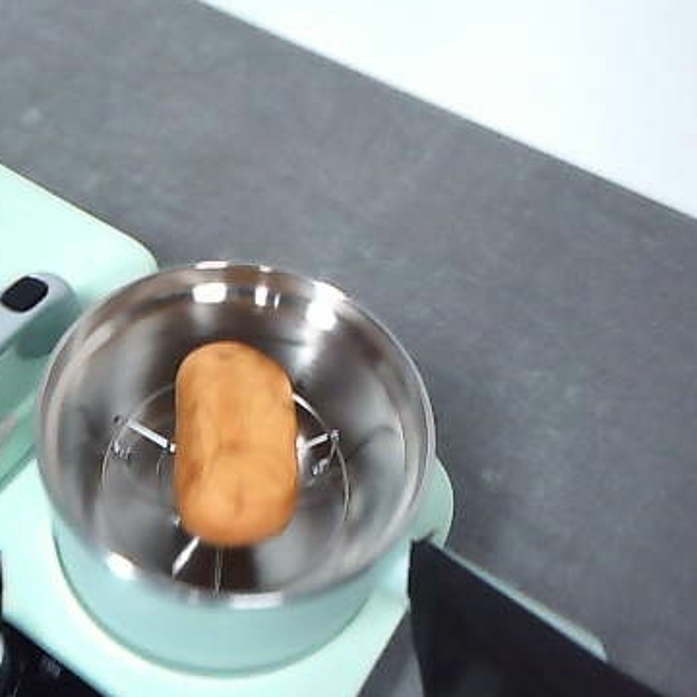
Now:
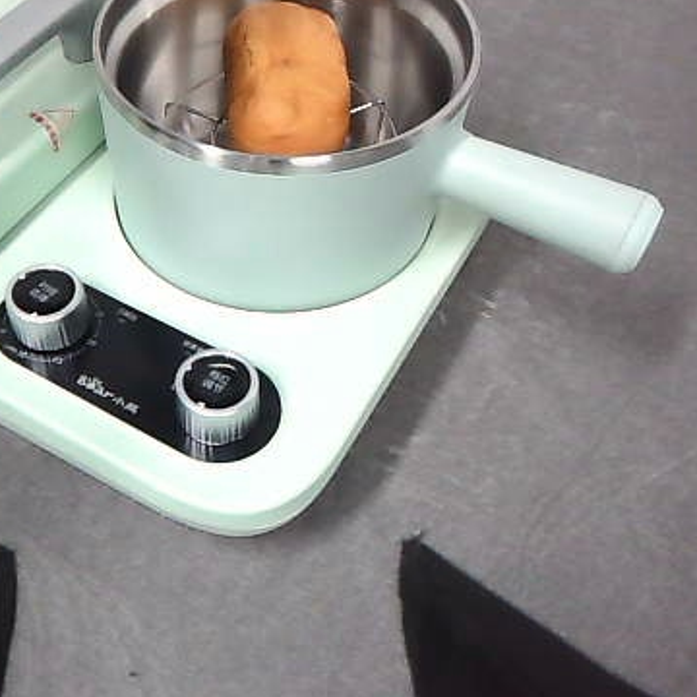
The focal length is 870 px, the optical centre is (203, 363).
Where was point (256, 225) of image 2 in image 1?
[187, 630]
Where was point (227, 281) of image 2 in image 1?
[157, 650]
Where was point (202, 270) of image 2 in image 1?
[131, 636]
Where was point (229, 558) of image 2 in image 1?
out of view
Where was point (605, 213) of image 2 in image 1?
hidden
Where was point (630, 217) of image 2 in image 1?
hidden
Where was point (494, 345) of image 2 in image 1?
hidden
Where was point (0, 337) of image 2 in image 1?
out of view
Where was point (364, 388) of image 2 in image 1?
out of view
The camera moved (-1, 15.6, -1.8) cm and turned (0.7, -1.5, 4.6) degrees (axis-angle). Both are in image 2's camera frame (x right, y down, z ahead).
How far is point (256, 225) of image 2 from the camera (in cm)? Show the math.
Same point in image 1: (187, 630)
Lens distortion: small
With the camera's turn undone = (187, 630) rotated by (-0.7, 1.5, -4.6) degrees = (232, 641)
Disparity in y = 641 − 225 = 416 px
Pixels from centre = 641 − 363 = 278 px
Depth = (focal length × move down − pixels from centre × move ahead) ÷ disparity = (870 × 15.6 − 278 × (-1.8)) ÷ 416 = (13572 − (-500.4)) ÷ 416 = 14072.4 ÷ 416 = 33.8 cm
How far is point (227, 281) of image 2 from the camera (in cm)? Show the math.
Same point in image 1: (157, 650)
Lens distortion: small
With the camera's turn undone = (157, 650) rotated by (-0.7, 1.5, -4.6) degrees = (203, 663)
Disparity in y = 663 − 281 = 382 px
Pixels from centre = 663 − 363 = 300 px
Depth = (focal length × move down − pixels from centre × move ahead) ÷ disparity = (870 × 15.6 − 300 × (-1.8)) ÷ 382 = (13572 − (-540)) ÷ 382 = 14112 ÷ 382 = 36.9 cm
